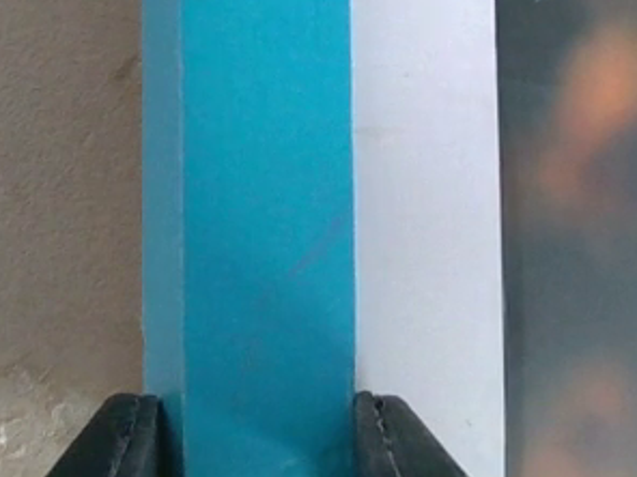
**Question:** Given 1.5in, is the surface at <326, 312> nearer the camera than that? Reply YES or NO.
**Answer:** NO

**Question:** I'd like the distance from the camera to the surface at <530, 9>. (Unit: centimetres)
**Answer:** That's 14.4cm.

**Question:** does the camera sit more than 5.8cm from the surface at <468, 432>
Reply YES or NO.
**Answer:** YES

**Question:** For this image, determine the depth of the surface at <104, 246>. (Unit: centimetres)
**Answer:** The depth is 13.6cm.

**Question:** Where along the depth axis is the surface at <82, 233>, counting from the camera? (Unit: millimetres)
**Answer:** About 135mm.

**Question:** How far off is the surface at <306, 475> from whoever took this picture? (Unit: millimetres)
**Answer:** Approximately 83mm.

